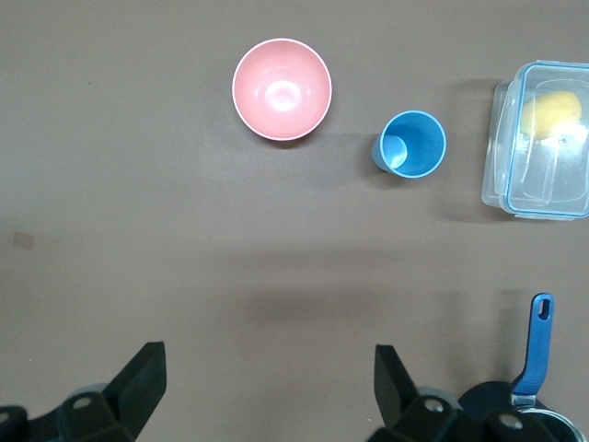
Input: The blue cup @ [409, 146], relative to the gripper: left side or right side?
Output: right
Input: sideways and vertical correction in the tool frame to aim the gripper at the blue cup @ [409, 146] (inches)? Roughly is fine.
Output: right by 7 in / up by 5 in
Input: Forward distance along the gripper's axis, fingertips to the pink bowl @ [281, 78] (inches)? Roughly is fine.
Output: approx. 15 in
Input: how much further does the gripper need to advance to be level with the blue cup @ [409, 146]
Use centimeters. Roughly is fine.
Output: approx. 38 cm
